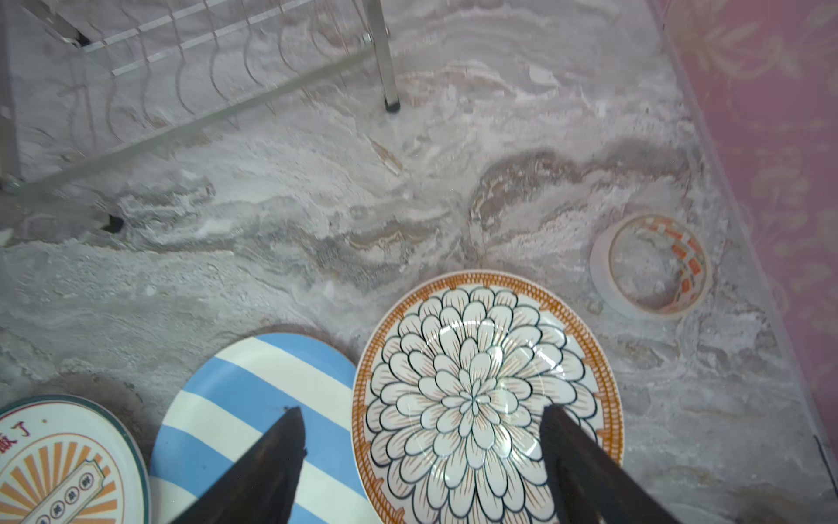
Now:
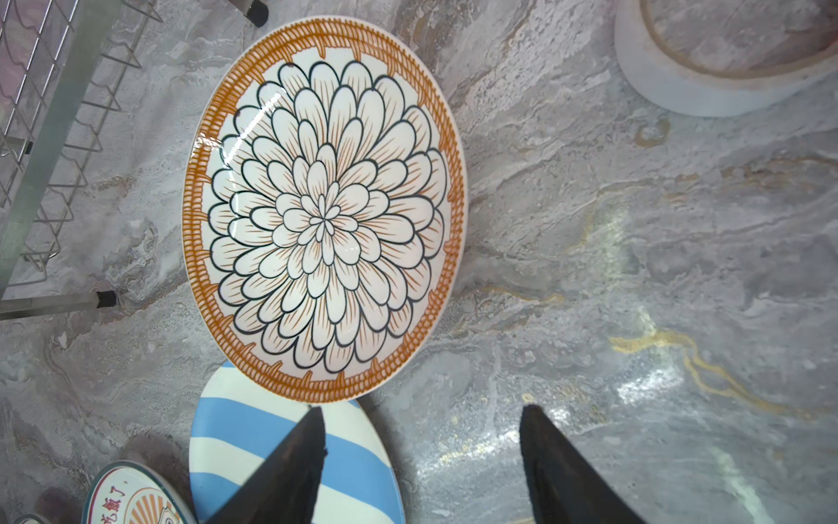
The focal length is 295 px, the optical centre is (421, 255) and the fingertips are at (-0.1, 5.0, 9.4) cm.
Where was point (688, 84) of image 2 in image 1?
[617, 297]
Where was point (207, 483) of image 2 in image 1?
[178, 442]
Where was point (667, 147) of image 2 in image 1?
[599, 318]
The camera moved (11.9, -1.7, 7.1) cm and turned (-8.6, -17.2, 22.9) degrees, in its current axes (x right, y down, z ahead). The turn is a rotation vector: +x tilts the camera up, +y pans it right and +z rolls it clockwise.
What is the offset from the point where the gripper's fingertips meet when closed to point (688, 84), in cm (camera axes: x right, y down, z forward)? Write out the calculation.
Match in image 1: (617, 297)
Lens distortion: small
With the camera's turn undone = (617, 297) rotated by (8.6, 17.2, -22.9) degrees = (776, 132)
Shift in x = 776 - 688 = 88 px
Pixels from centre = 776 - 421 = 355 px
Depth = (focal length * move right - pixels from centre * move ahead) / shift = (295 * 11.9 - 355 * 7.1) / 88 = (3510.5 - 2520.5) / 88 = 990 / 88 = 11.2 cm
Right of the camera ≈ 10.2 cm
Down from the camera ≈ -6.1 cm
From the fingertips = (right, down, depth) - fingertips = (10.2, -6.1, 11.2) - (-0.1, 5.0, 9.4) = (10.3, -11.1, 1.8) cm
Between the fingers? no
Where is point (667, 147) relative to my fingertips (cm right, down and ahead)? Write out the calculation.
Match in image 1: (599, 318)
Lens distortion: small
With the camera's turn undone = (599, 318) rotated by (8.6, 17.2, -22.9) degrees = (755, 169)
Shift in x = 755 - 667 = 88 px
Pixels from centre = 755 - 421 = 334 px
Depth = (focal length * move right - pixels from centre * move ahead) / shift = (295 * 11.9 - 334 * 7.1) / 88 = (3510.5 - 2371.4) / 88 = 1139.1 / 88 = 12.9 cm
Right of the camera ≈ 10.8 cm
Down from the camera ≈ -4.5 cm
From the fingertips = (right, down, depth) - fingertips = (10.8, -4.5, 12.9) - (-0.1, 5.0, 9.4) = (10.9, -9.5, 3.5) cm
Between the fingers? no
